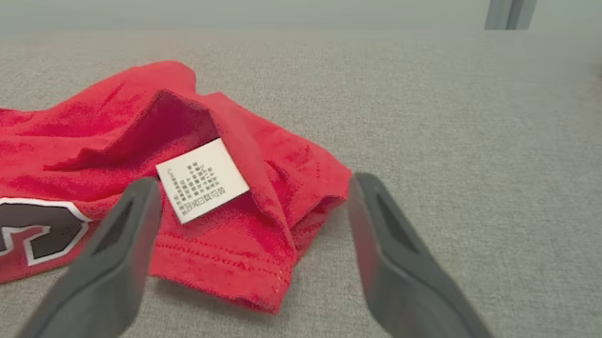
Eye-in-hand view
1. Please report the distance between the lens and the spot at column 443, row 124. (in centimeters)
29.3
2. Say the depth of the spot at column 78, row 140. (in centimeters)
22.5
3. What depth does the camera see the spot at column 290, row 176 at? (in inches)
8.4
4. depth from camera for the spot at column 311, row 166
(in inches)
9.1
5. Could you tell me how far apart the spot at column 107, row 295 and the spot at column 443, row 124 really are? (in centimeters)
25.1
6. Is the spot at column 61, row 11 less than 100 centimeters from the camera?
yes
